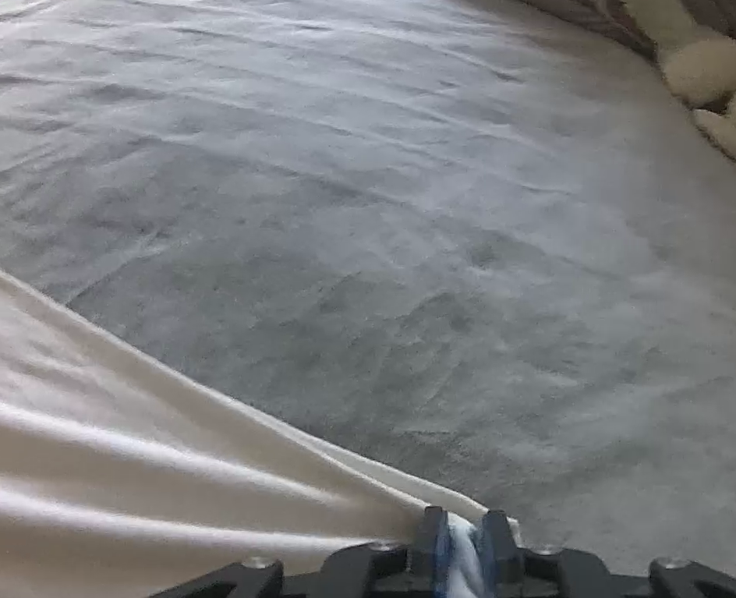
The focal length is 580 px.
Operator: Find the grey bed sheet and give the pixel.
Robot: (345, 175)
